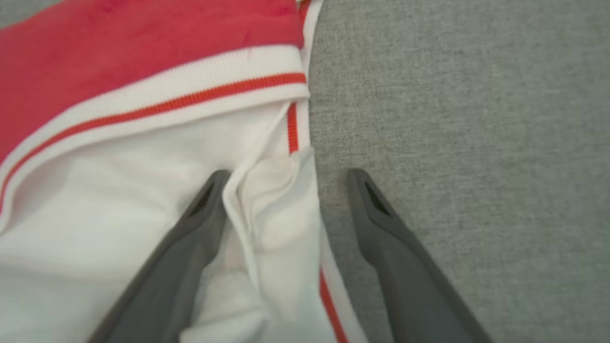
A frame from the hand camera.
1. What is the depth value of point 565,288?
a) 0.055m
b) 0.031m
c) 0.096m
c
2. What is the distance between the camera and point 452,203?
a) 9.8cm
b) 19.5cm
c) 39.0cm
a
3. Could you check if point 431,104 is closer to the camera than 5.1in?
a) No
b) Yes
b
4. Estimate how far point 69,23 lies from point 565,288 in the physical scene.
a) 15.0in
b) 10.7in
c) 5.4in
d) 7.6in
d
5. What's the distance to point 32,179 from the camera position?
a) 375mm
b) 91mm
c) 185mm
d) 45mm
b
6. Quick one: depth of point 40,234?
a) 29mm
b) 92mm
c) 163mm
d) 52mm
b
